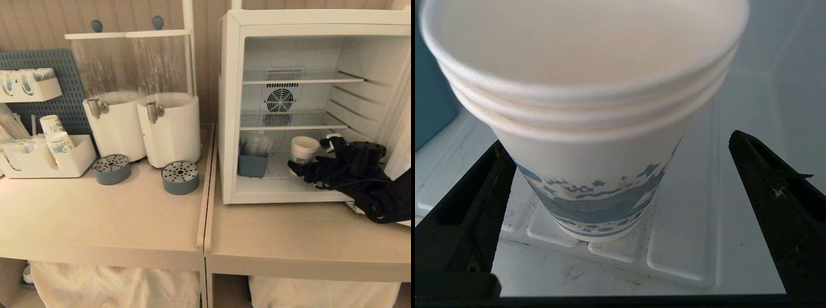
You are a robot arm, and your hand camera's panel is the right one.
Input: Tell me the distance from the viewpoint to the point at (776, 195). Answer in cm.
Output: About 9.3 centimeters.
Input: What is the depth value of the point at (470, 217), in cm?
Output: About 7.4 centimeters.
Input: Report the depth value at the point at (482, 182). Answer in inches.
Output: About 3.5 inches.
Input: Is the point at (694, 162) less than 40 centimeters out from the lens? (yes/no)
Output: Yes.
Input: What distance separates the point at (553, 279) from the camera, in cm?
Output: About 12.7 centimeters.
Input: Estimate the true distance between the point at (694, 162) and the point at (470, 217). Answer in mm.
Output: About 119 millimeters.
